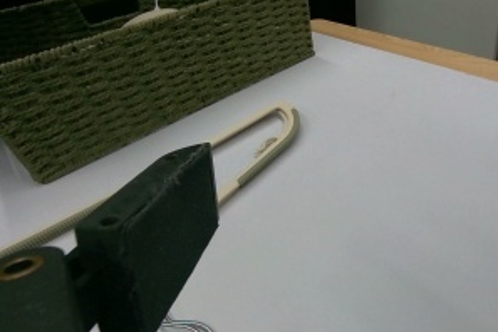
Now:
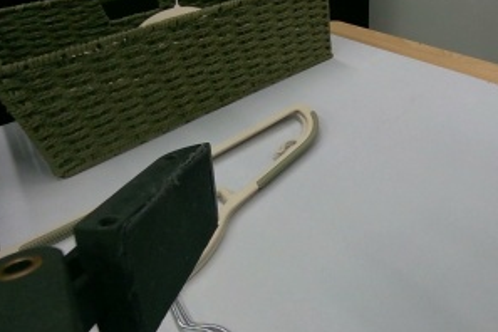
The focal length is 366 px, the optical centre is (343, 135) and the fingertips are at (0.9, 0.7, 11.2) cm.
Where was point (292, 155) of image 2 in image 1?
[273, 152]
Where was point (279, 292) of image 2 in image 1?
[260, 287]
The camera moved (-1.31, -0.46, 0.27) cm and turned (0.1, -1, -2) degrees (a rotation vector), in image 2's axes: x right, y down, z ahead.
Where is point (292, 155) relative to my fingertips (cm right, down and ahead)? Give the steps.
In image 1: (273, 152)
Lens distortion: small
With the camera's turn undone = (273, 152) rotated by (-0.1, 1, 2) degrees = (279, 150)
Parallax in x = 279 - 292 = -13 px
Pixels from centre = 279 - 343 = -64 px
Depth = (focal length × move right - pixels from centre × move ahead) / parallax = (366 × (-1.31) - (-64) × 0.27) / (-13) = (-479.46 - (-17.28)) / (-13) = -462.18 / (-13) = 35.6 cm
Right of the camera = (x - centre x) × depth / focal length = (292 - 343) × 35.6 / 366 = -5.0 cm
Down from the camera = (y - centre y) × depth / focal length = (155 - 135) × 35.6 / 366 = 1.9 cm
Offset = (right, down, depth) - fingertips = (-5.0, 1.9, 35.6) - (0.9, 0.7, 11.2) = (-5.9, 1.2, 24.4) cm
Between the fingers? no
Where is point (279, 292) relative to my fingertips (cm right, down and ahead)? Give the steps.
In image 1: (260, 287)
Lens distortion: small
With the camera's turn undone = (260, 287) rotated by (-0.1, 1, 2) degrees = (261, 284)
Parallax in x = 261 - 279 = -18 px
Pixels from centre = 261 - 343 = -82 px
Depth = (focal length × move right - pixels from centre × move ahead) / parallax = (366 × (-1.31) - (-82) × 0.27) / (-18) = (-479.46 - (-22.14)) / (-18) = -457.32 / (-18) = 25.4 cm
Right of the camera = (x - centre x) × depth / focal length = (279 - 343) × 25.4 / 366 = -4.4 cm
Down from the camera = (y - centre y) × depth / focal length = (292 - 135) × 25.4 / 366 = 10.9 cm
Offset = (right, down, depth) - fingertips = (-4.4, 10.9, 25.4) - (0.9, 0.7, 11.2) = (-5.3, 10.2, 14.2) cm
Between the fingers? no
